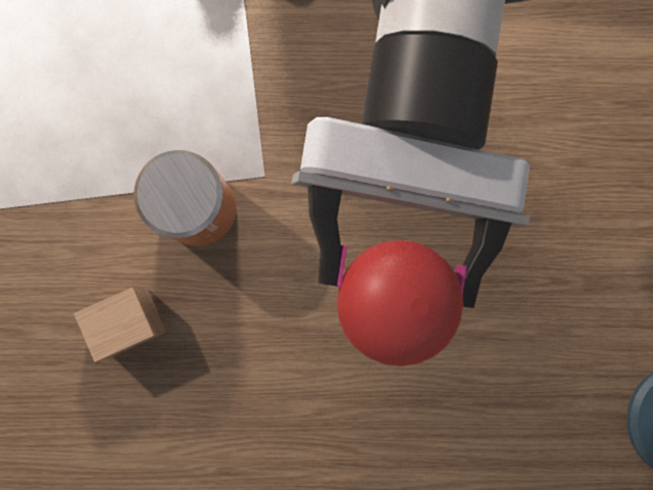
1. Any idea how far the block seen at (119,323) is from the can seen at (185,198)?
Approximately 136 millimeters.
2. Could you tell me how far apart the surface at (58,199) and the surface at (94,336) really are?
They're about 151 millimeters apart.
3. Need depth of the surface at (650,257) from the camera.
It's roughly 712 millimeters from the lens.
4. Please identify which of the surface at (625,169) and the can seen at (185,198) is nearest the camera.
That's the can seen at (185,198).
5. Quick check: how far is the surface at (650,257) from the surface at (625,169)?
The distance is about 90 millimeters.
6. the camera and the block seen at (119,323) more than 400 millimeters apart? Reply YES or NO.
YES
